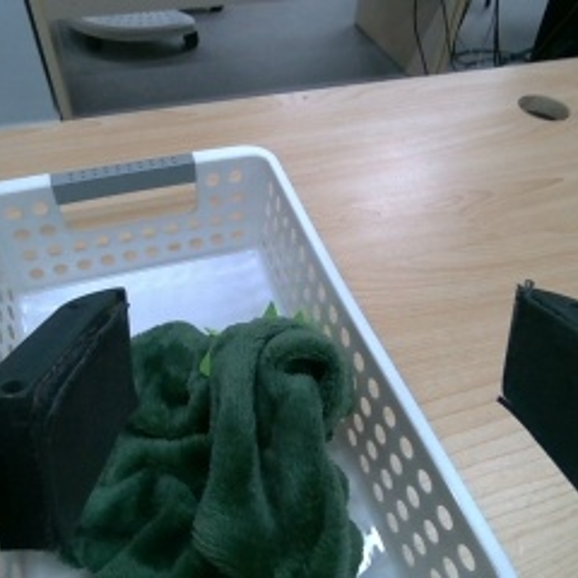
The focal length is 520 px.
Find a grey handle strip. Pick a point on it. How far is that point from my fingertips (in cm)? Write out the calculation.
Where the fingertips would meet: at (309, 323), depth ≈ 11.4 cm
Grey handle strip: at (121, 181), depth ≈ 29.3 cm
Ahead = object depth - fingertip depth = 29.3 - 11.4 = 17.9 cm
Right of the fingertips ≈ -9.0 cm
Down from the fingertips ≈ -6.8 cm
Straight-line distance = √(ahead² + right² + down²) = √(17.9² + (-9.0)² + (-6.8)²) = 21.2 cm
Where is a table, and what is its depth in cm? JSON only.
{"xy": [504, 203], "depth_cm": 40.6}
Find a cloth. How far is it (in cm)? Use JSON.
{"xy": [237, 461], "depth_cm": 16.7}
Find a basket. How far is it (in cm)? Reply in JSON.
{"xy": [321, 290], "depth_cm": 25.6}
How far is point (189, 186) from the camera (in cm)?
34.3
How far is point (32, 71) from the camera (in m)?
1.309
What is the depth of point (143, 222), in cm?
31.5
